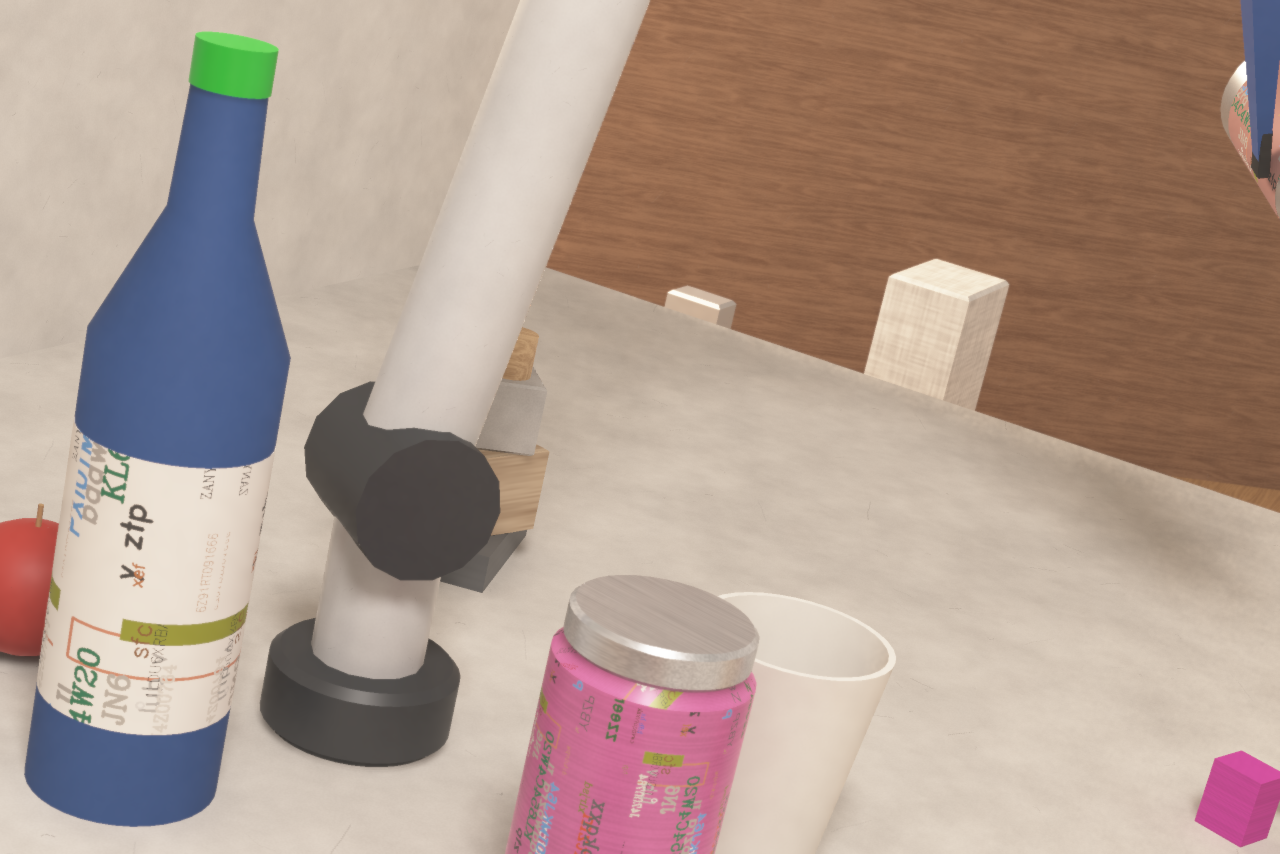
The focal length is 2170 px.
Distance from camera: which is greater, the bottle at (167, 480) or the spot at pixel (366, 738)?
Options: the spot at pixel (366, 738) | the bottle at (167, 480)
the spot at pixel (366, 738)
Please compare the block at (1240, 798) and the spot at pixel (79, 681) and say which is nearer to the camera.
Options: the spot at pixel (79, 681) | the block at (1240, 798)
the spot at pixel (79, 681)
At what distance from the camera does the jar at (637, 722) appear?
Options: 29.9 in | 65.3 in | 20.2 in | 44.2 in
29.9 in
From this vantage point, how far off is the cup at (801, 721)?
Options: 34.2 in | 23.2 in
34.2 in
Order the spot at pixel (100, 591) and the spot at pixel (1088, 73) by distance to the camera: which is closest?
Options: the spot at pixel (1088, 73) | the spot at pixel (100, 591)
the spot at pixel (100, 591)
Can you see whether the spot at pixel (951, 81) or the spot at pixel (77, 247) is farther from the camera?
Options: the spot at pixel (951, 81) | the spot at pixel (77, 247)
the spot at pixel (951, 81)
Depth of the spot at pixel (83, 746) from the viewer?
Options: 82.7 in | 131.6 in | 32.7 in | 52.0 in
32.7 in
